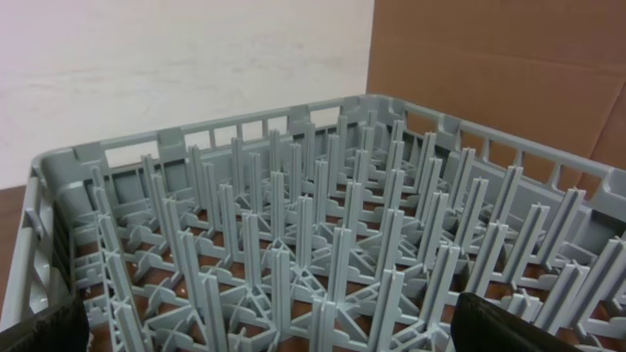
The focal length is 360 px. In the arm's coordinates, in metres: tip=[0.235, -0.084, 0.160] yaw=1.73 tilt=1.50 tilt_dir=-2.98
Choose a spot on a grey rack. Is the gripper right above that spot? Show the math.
Grey rack: at (356, 202)
Where the gripper would land: below the image
Offset right in the image ≈ 0.076 m
Offset up in the image ≈ 0.236 m
Image right, in the arm's axes = (cos(yaw), sin(yaw)) = (cos(1.73), sin(1.73)) = (-0.159, 0.987)
Image up, in the arm's axes = (-sin(yaw), cos(yaw)) = (-0.987, -0.159)
Move = offset right × image right + offset up × image up = 0.076 × (-0.159, 0.987) + 0.236 × (-0.987, -0.159) = (-0.245, 0.037) m
New position = tip + move = (0.235, -0.084) + (-0.245, 0.037) = (-0.010, -0.047) m
Length of the move = √((-0.245)² + 0.037²) = 0.248 m
Lined up (within 0.02 m)? 0.248 ≥ 0.02, so no
